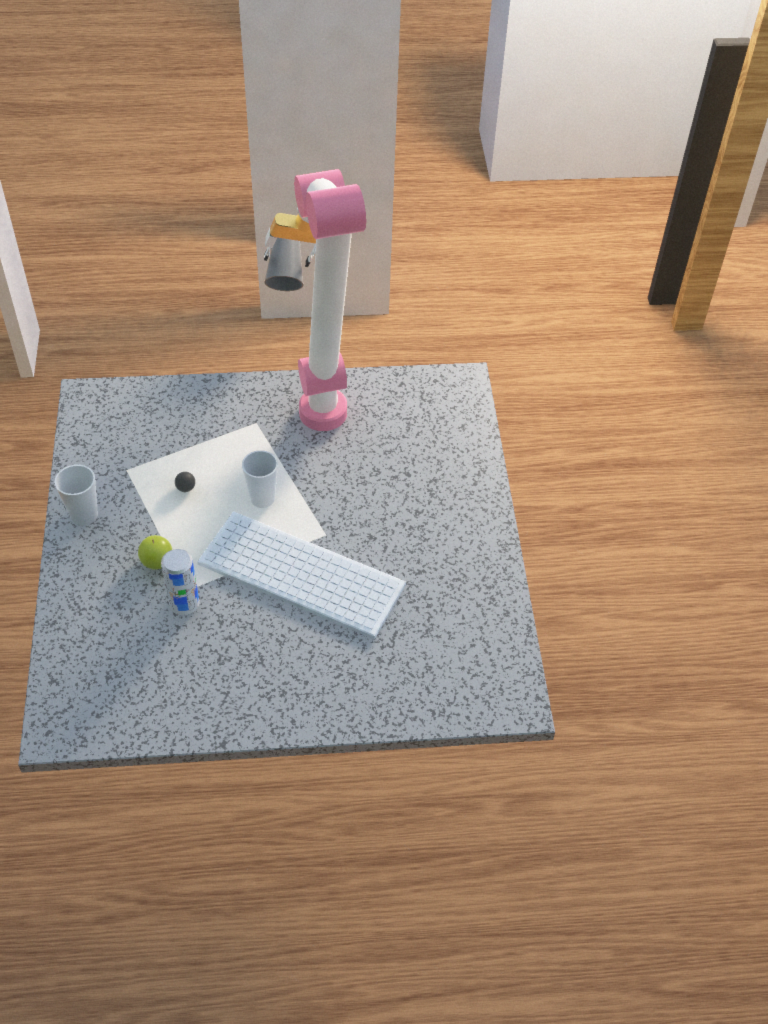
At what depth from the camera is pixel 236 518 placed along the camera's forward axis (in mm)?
2298

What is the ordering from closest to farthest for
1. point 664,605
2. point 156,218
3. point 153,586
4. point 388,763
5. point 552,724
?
point 552,724
point 153,586
point 388,763
point 664,605
point 156,218

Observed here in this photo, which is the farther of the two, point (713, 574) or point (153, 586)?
point (713, 574)

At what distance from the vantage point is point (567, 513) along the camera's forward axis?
11.092 feet

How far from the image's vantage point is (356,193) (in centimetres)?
193.3

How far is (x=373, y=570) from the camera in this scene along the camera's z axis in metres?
2.24

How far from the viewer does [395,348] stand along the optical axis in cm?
376.2

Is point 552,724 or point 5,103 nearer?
point 552,724

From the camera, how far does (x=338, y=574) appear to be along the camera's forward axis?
222.5 centimetres

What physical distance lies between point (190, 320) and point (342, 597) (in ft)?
6.09

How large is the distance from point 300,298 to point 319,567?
1716 millimetres

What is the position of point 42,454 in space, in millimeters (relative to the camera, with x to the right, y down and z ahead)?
(-959, -161, 3464)

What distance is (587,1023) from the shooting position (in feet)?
8.36

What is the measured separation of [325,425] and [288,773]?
901 millimetres

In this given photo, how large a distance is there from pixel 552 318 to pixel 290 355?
83.1cm

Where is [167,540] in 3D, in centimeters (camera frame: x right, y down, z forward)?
(-39.1, 5.1, 222.9)

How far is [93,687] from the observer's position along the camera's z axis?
2.09 metres
